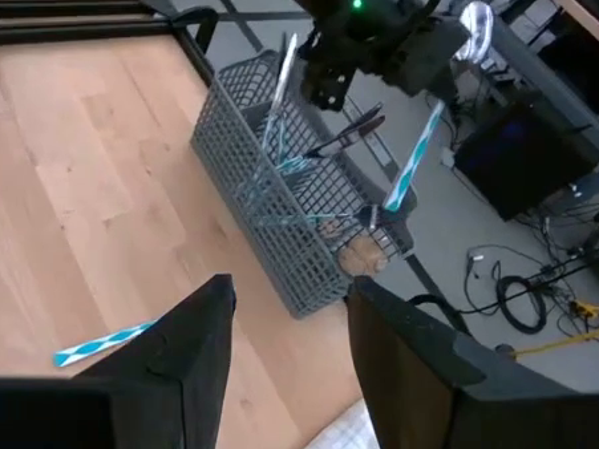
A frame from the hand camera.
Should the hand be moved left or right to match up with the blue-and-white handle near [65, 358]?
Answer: From what I can see, left.
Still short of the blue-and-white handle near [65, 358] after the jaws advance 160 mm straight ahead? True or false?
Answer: true
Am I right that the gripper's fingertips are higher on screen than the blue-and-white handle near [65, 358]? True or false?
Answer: True.
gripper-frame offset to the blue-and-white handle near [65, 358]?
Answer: Move the gripper 195 mm to the left, 229 mm down and 254 mm forward.
